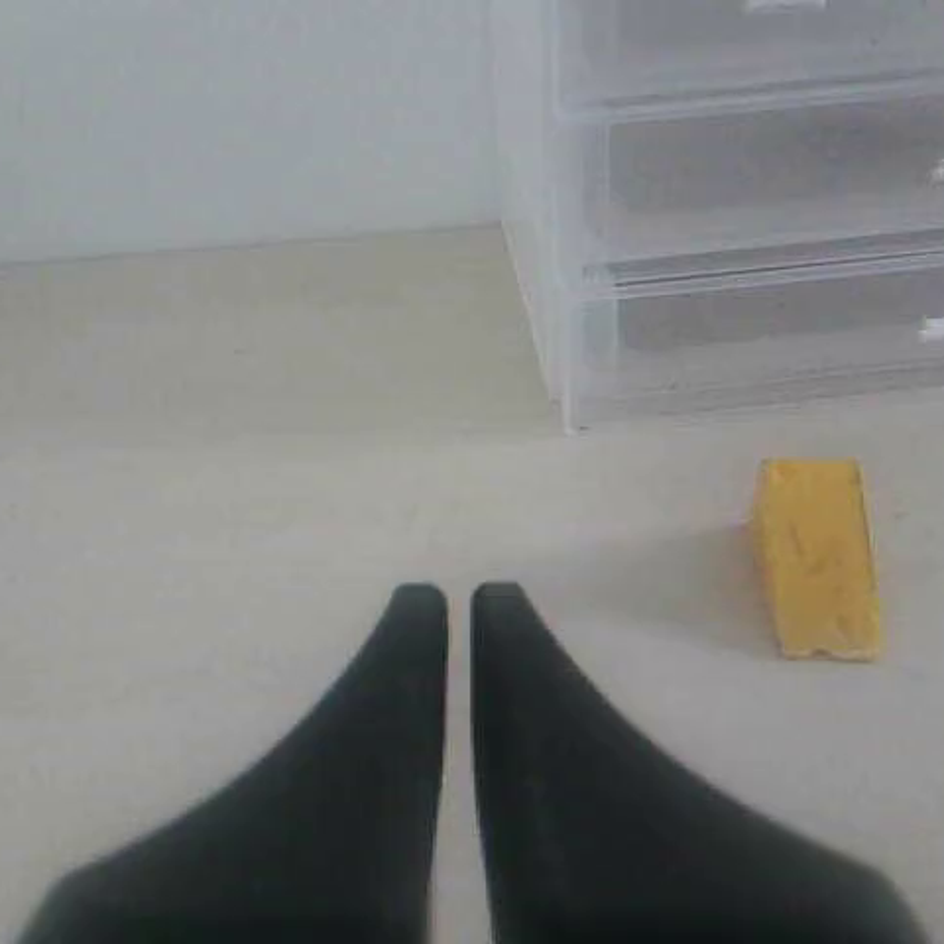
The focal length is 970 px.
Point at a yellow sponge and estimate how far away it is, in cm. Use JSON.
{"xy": [815, 557], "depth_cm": 35.1}
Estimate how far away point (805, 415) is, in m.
0.476
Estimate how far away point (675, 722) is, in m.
0.334
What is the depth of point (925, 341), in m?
0.465
